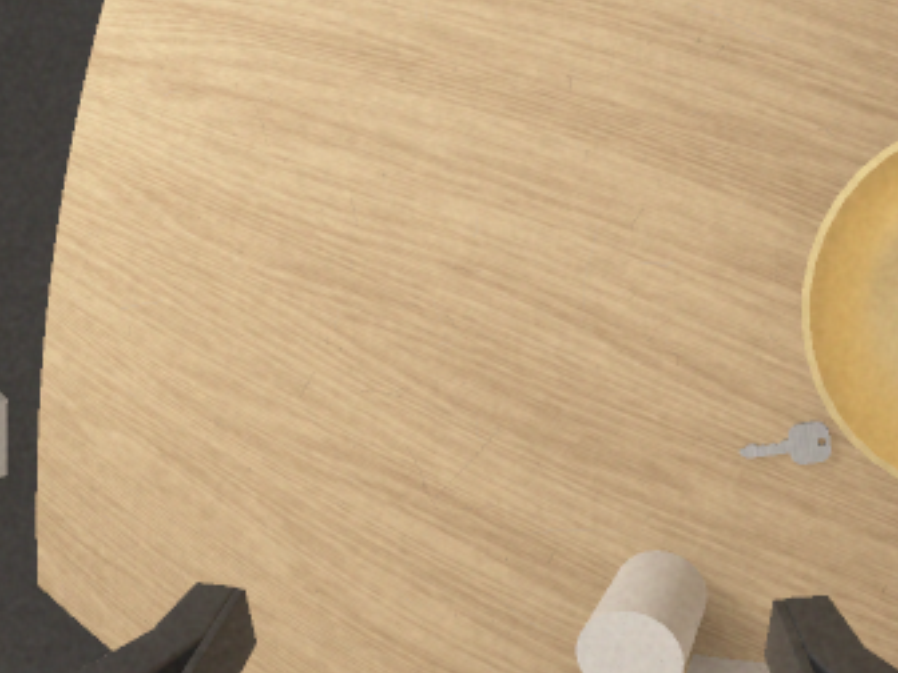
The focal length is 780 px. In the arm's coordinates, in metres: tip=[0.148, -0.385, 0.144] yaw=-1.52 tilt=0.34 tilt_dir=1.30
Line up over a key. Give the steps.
Key: at (797, 444)
Where the gripper would land: (699, 377)
Offset right in the picture ≈ 0.046 m
Offset up in the picture ≈ -0.026 m
Picture right, in the arm's axes = (cos(yaw), sin(yaw)) = (cos(-1.52), sin(-1.52)) = (0.051, -0.999)
Picture up, in the arm's axes = (-sin(yaw), cos(yaw)) = (0.999, 0.051)
Move = offset right · picture right + offset up · picture up = 0.046 · (0.051, -0.999) + (-0.026) · (0.999, 0.051) = (-0.024, -0.047) m
New position = tip + move = (0.148, -0.385) + (-0.024, -0.047) = (0.124, -0.432) m
Length of the move = √((-0.024)² + (-0.047)²) = 0.053 m
Lined up already (within 0.02 m)? 0.053 ≥ 0.02, so no
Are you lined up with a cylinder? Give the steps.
Cylinder: at (642, 628)
Where the gripper would land: (699, 377)
Offset right in the picture ≈ -0.009 m
Offset up in the picture ≈ -0.094 m
Picture right, in the arm's axes = (cos(yaw), sin(yaw)) = (cos(-1.52), sin(-1.52)) = (0.051, -0.999)
Picture up, in the arm's axes = (-sin(yaw), cos(yaw)) = (0.999, 0.051)
Move = offset right · picture right + offset up · picture up = -0.009 · (0.051, -0.999) + (-0.094) · (0.999, 0.051) = (-0.094, 0.004) m
New position = tip + move = (0.148, -0.385) + (-0.094, 0.004) = (0.054, -0.381) m
Length of the move = √((-0.094)² + 0.004²) = 0.094 m
Lined up (within 0.02 m)? 0.094 ≥ 0.02, so no
